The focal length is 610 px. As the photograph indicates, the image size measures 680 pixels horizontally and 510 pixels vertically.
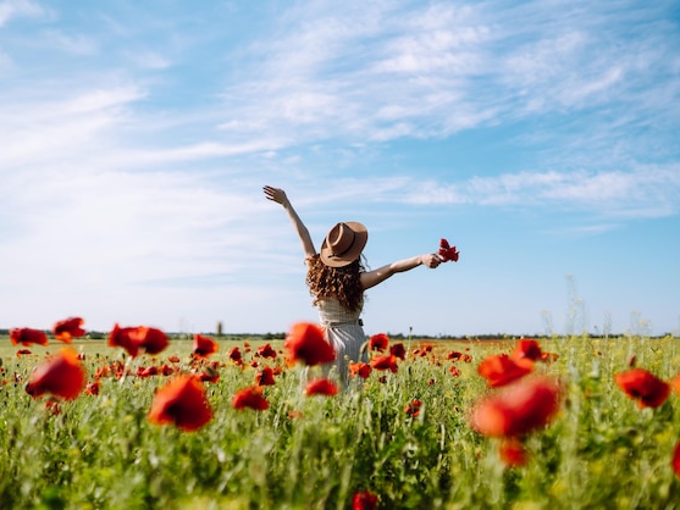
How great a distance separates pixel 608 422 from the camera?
3467 millimetres

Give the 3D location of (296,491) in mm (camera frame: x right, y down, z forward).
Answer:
(-197, 1060, 2753)

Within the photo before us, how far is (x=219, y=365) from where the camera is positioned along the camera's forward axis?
19.2 feet

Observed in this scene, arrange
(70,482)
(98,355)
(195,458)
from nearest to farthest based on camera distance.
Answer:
(195,458) < (70,482) < (98,355)

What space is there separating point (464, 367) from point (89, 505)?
17.6 ft

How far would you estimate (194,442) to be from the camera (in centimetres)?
287

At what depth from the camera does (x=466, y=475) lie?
112 inches

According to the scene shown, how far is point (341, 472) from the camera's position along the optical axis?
2922mm

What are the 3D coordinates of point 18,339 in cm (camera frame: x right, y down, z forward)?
(-185, 49, 355)

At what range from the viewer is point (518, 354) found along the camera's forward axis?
2830mm

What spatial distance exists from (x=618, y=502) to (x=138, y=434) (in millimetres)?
2113

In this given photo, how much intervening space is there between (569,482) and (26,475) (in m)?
2.47

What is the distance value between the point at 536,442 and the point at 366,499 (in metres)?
0.78

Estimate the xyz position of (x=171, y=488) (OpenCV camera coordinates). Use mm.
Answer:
(-697, 969, 2550)

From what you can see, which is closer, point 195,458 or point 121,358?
point 195,458

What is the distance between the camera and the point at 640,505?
2.75m

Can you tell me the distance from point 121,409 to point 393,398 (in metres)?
1.95

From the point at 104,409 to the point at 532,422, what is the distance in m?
2.78

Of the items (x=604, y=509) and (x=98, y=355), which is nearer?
(x=604, y=509)

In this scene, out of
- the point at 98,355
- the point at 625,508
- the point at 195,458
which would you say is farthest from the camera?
the point at 98,355

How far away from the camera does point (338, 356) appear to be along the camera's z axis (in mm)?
5782

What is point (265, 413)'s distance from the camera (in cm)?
430

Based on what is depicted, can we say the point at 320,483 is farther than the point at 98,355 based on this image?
No
